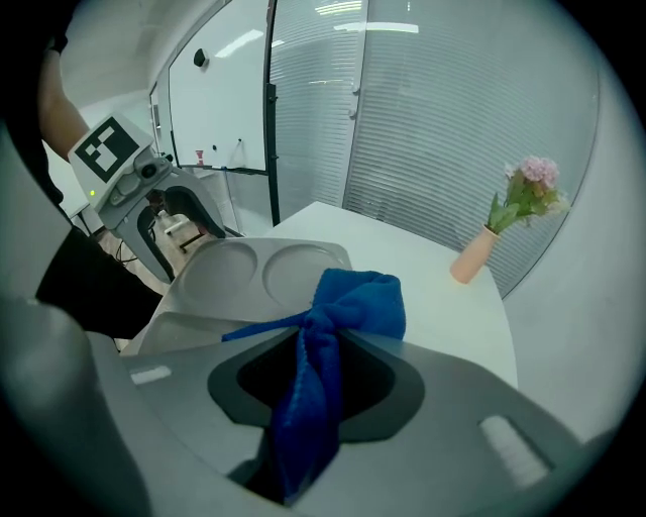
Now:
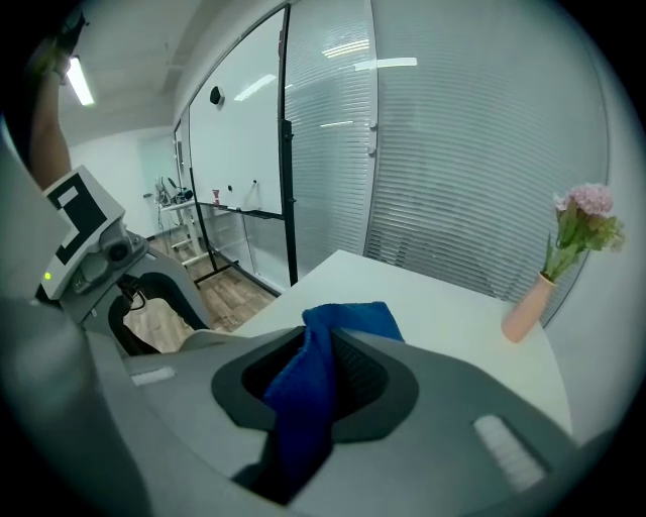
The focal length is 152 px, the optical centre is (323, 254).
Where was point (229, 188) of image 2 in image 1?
[214, 147]
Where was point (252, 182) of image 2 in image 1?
[237, 140]
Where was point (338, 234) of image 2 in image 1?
[319, 192]
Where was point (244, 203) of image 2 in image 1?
[230, 161]
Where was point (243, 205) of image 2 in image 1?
[229, 163]
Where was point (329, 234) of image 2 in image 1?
[311, 192]
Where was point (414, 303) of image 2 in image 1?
[374, 243]
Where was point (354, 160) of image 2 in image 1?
[337, 121]
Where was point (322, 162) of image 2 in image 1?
[306, 121]
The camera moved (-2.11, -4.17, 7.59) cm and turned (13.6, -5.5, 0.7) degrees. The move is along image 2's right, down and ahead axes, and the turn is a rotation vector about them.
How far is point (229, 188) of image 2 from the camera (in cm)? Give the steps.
Match in image 1: (214, 147)
Lens distortion: too large to triangulate
Depth ~ 70.1 cm
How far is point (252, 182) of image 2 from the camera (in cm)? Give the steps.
Match in image 1: (237, 140)
Lens distortion: too large to triangulate
Depth ~ 57.3 cm
